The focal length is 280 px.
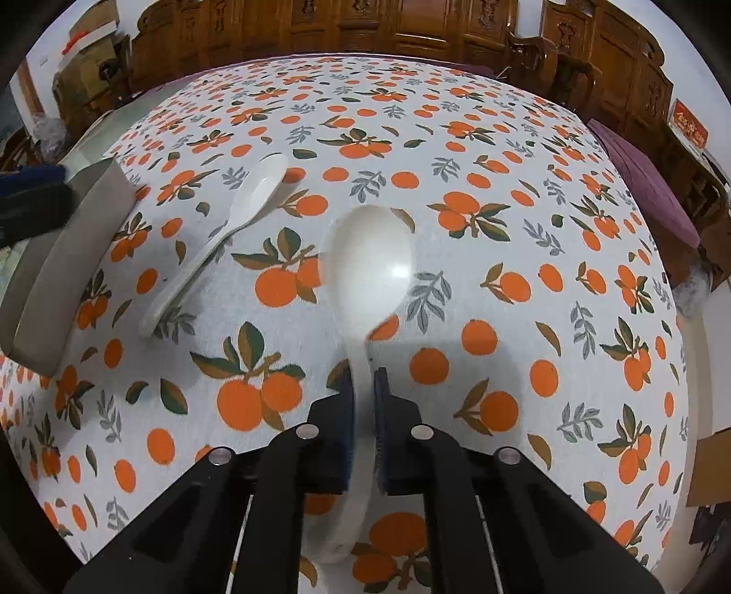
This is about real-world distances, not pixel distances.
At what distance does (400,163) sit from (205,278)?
0.552ft

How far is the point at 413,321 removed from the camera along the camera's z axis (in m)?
0.143

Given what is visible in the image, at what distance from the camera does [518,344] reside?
13.6 centimetres

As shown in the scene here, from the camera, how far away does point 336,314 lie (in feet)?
0.467

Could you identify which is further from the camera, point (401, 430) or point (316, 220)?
point (316, 220)

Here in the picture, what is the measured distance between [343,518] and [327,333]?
91 mm

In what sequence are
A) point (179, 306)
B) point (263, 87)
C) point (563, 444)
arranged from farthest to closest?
1. point (263, 87)
2. point (179, 306)
3. point (563, 444)

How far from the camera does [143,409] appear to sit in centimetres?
11.7

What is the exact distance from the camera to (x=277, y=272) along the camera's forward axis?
0.512 feet

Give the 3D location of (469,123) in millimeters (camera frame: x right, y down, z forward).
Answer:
(117, -204, 246)

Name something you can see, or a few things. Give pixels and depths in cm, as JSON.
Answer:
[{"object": "large white round-bowled spoon", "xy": [371, 264], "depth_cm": 15.1}]

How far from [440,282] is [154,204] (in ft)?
0.820

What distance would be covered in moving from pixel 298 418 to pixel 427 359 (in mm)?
68

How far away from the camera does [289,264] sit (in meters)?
0.158

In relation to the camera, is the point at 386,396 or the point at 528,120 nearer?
the point at 386,396

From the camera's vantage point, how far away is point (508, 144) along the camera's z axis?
0.231 meters

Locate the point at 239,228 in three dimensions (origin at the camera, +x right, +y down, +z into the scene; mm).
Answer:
(-84, -53, 171)

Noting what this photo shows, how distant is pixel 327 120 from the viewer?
24.0 centimetres
